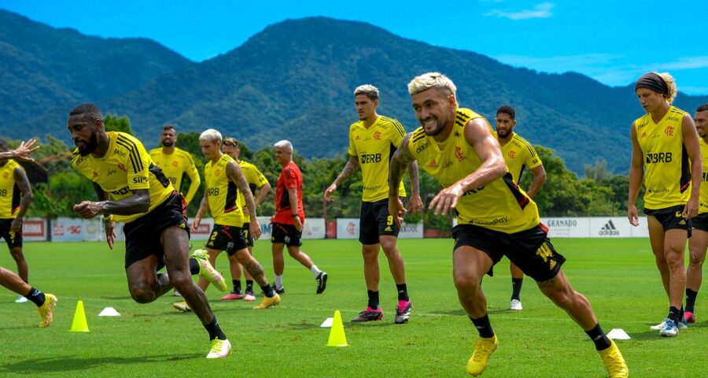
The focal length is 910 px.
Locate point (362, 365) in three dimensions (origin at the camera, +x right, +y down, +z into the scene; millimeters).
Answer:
(67, 1435, 7367)

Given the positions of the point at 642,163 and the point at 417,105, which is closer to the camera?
the point at 417,105

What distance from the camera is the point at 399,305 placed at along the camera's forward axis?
10.7 metres

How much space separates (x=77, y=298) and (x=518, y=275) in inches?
290

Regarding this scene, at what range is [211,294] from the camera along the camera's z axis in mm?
16047

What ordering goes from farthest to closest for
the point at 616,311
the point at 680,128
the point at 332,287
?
1. the point at 332,287
2. the point at 616,311
3. the point at 680,128

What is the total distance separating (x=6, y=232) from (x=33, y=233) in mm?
51063

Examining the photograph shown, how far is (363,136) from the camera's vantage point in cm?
1138

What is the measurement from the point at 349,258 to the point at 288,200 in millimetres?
14263

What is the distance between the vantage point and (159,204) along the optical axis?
8.25 metres

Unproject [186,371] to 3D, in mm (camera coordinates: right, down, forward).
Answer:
(-1335, 1454, 7238)

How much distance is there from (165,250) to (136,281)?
0.40 meters

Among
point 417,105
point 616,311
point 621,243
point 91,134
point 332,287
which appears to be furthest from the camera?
point 621,243

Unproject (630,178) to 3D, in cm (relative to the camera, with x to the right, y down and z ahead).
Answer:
(299, -11, 979)

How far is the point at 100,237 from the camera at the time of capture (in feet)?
212

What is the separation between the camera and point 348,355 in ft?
26.0

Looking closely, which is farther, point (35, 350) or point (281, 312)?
point (281, 312)

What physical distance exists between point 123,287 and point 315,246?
2627 centimetres

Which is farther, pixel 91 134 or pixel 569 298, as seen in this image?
pixel 91 134

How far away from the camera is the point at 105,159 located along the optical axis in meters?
7.89

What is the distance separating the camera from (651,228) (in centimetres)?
962

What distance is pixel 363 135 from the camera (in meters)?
11.4

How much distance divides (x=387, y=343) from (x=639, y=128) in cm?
351
